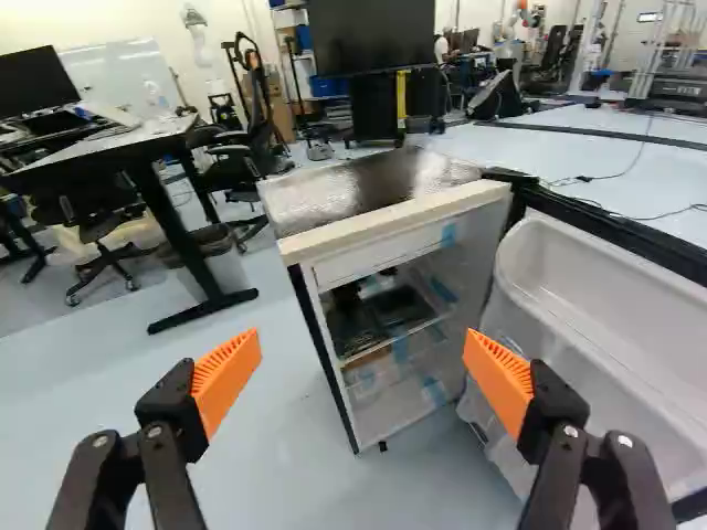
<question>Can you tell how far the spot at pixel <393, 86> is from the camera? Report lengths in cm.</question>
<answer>Maybe 365.8 centimetres.</answer>
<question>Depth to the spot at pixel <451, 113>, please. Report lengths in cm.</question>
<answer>It's 520.2 centimetres away.</answer>
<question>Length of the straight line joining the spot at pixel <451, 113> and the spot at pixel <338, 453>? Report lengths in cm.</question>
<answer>About 606.7 centimetres apart.</answer>
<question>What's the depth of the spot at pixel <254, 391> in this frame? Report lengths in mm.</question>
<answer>Somewhere near 1065 millimetres.</answer>
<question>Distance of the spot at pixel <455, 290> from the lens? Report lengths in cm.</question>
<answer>The depth is 77.1 centimetres.</answer>
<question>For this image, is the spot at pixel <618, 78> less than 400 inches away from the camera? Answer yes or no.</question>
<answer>Yes</answer>
